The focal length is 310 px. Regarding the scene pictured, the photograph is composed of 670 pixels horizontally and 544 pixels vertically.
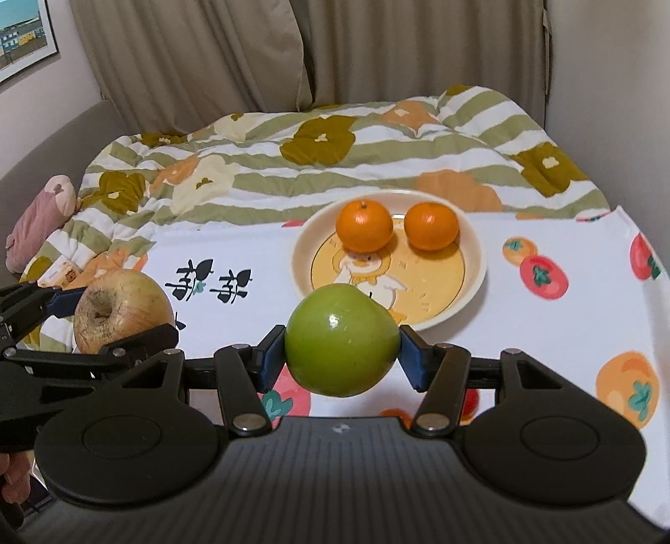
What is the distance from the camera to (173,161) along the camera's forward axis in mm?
1114

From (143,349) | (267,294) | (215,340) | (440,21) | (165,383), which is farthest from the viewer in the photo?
(440,21)

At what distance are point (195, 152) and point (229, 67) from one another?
409 millimetres

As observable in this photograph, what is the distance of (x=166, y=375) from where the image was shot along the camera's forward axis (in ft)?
0.235

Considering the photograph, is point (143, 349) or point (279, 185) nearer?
point (143, 349)

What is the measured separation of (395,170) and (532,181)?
1.193 ft

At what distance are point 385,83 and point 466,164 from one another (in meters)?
0.686

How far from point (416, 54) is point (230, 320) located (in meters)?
1.240

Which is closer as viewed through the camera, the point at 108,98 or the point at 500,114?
the point at 500,114

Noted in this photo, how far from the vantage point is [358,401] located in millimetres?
233

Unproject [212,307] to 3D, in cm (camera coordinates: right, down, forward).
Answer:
(-14.2, 5.6, 32.8)

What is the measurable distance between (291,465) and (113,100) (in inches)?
74.38

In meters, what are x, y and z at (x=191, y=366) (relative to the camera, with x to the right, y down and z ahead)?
(-0.047, 0.035, 0.087)

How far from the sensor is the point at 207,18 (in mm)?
944

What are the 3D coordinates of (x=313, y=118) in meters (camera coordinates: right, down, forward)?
(-0.090, -0.483, 1.010)

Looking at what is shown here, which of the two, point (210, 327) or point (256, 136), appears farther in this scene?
point (256, 136)

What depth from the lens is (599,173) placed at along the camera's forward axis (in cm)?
77.2

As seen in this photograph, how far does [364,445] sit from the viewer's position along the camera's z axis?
51 mm

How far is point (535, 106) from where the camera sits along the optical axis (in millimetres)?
1058

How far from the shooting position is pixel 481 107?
2.895 ft

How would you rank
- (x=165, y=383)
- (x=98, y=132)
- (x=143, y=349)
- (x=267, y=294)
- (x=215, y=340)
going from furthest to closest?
(x=98, y=132) → (x=267, y=294) → (x=215, y=340) → (x=143, y=349) → (x=165, y=383)

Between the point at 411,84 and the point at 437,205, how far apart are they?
110.3 cm

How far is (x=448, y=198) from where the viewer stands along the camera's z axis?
0.668m
